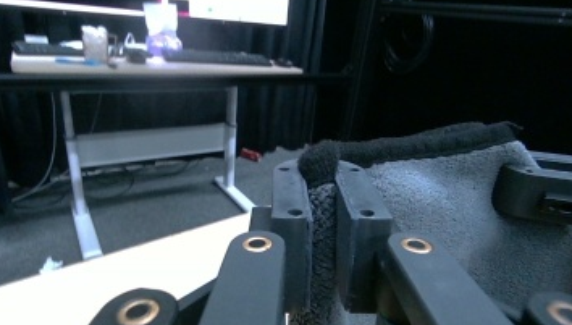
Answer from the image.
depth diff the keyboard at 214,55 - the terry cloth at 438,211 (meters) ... 1.3
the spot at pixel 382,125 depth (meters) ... 1.5
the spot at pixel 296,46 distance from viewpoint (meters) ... 2.4
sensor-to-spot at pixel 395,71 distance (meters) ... 1.5
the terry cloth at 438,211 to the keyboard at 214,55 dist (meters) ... 1.4
